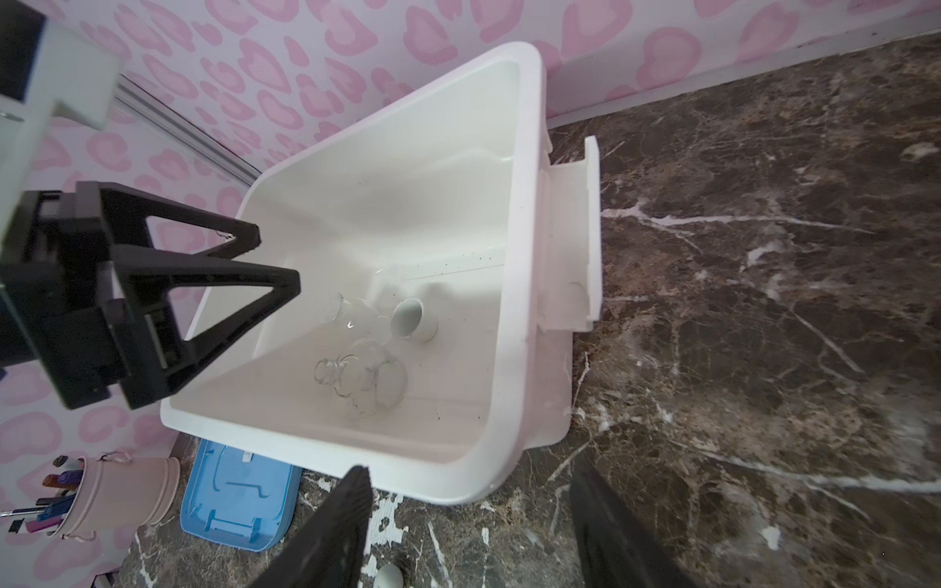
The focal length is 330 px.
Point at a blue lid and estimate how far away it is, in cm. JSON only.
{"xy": [239, 497], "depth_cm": 43.9}
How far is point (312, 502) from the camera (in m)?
0.379
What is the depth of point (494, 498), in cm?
27.8
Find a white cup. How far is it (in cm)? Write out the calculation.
Location: (413, 325)
Endpoints: (391, 316), (437, 322)
Size in pixels = √((437 − 391)² + (322 − 316)²) = 46 px
Physical size ≈ 5.0 cm
Depth = focal length × physical size / size in pixels = 330 × 5.0 / 46 = 35.9 cm
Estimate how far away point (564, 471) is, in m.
0.259
